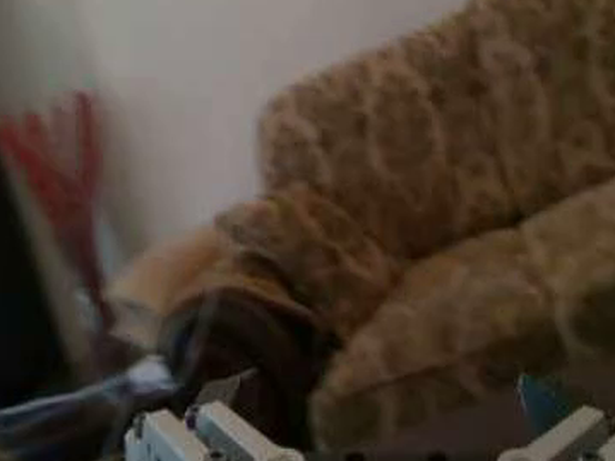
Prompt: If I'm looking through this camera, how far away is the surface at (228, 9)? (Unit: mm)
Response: 2111mm

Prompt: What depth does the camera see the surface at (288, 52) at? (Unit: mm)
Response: 2072mm

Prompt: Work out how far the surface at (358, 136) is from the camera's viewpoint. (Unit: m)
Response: 1.720m

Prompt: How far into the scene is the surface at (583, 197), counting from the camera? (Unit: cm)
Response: 145.4cm

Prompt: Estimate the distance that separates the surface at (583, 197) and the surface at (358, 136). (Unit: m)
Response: 0.664m

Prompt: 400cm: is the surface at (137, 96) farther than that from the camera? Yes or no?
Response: No

